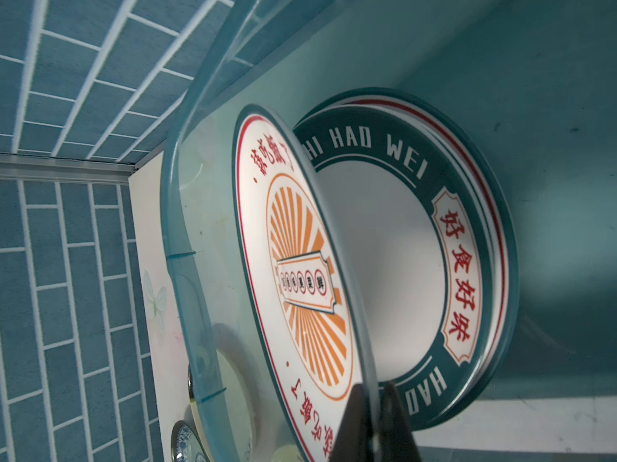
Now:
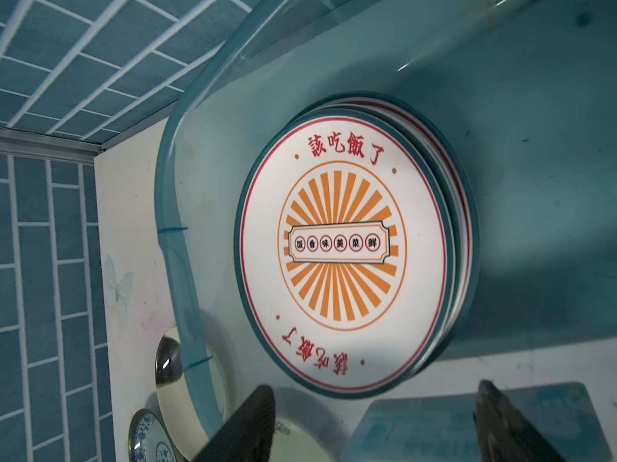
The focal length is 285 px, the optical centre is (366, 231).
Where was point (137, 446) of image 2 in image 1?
[179, 455]
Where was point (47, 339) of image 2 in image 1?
[99, 350]
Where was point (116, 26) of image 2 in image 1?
[121, 49]
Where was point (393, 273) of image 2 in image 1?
moved
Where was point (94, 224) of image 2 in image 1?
[133, 240]
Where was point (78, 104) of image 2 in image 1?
[106, 129]
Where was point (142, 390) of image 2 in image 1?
[180, 400]
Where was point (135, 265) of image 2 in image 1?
[167, 281]
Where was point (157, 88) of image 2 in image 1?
[174, 105]
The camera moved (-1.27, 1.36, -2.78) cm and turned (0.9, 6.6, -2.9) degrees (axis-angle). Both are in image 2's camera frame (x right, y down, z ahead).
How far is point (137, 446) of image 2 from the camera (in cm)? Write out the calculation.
Match in image 1: (179, 455)
Lens distortion: small, but non-square pixels can throw off triangulation
Depth ≈ 42.3 cm
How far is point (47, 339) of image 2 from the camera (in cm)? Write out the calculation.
Match in image 1: (99, 350)
Lens distortion: small, but non-square pixels can throw off triangulation
Depth ≈ 48.2 cm
